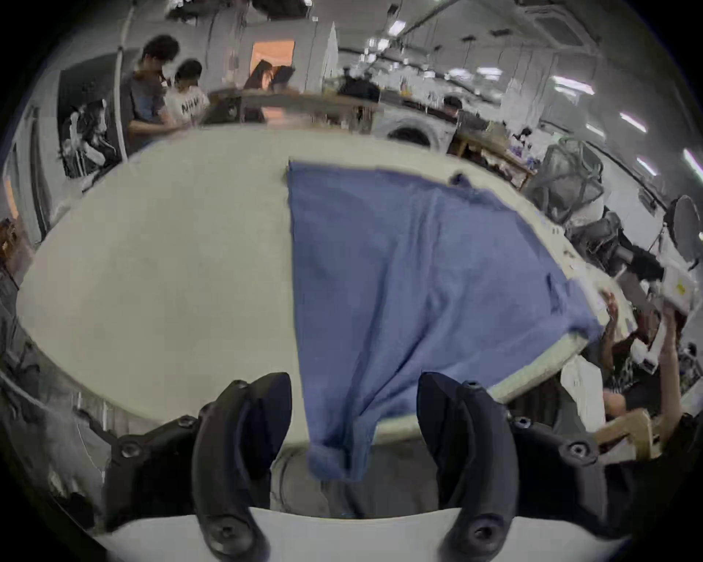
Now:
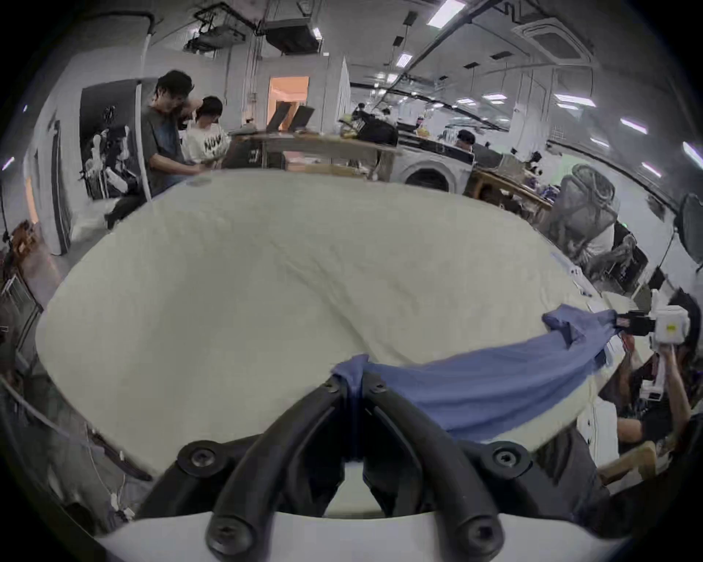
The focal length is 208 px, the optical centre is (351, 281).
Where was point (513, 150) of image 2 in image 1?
[503, 123]
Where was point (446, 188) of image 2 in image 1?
[428, 145]
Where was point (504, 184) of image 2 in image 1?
[489, 148]
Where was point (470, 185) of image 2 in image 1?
[453, 146]
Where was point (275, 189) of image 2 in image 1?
[248, 135]
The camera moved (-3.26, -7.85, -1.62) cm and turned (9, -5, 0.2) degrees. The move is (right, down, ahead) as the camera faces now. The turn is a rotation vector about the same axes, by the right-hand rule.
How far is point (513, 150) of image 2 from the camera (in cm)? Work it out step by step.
In image 1: (503, 123)
Lens distortion: too large to triangulate
Depth ≈ 340.1 cm
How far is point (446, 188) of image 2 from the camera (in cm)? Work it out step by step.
In image 1: (428, 145)
Lens distortion: too large to triangulate
Depth ≈ 134.0 cm
